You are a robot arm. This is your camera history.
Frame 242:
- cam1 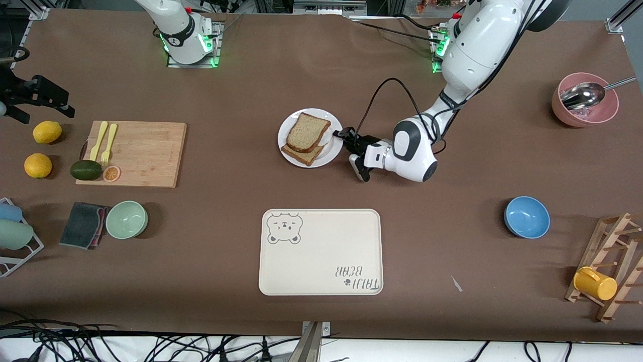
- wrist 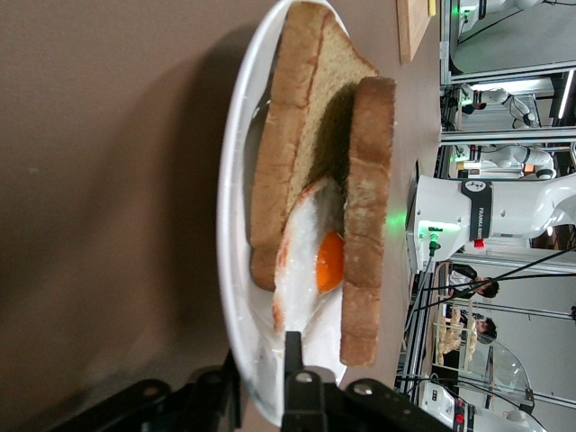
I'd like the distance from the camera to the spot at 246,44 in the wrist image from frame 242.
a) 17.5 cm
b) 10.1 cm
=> a
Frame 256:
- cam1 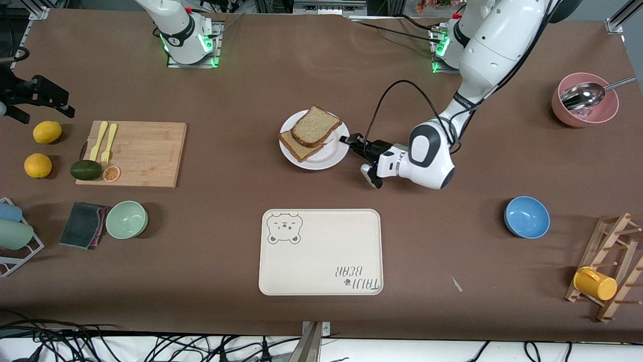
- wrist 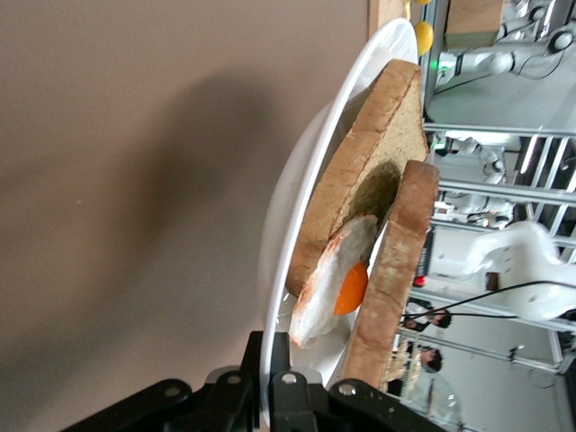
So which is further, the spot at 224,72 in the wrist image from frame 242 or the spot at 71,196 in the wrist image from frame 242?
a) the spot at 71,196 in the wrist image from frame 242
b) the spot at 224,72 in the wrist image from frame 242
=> b
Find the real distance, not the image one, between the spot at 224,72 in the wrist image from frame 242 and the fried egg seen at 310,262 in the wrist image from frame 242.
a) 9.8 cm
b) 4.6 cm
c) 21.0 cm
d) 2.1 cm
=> a
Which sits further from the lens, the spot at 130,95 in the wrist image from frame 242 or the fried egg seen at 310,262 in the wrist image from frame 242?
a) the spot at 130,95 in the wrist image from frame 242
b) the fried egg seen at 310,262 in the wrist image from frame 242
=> b
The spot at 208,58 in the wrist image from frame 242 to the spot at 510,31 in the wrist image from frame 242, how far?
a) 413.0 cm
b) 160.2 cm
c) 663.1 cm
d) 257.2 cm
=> d
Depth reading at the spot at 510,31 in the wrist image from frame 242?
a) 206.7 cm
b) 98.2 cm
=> a
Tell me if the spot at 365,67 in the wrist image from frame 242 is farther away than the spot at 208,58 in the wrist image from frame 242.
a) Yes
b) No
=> a
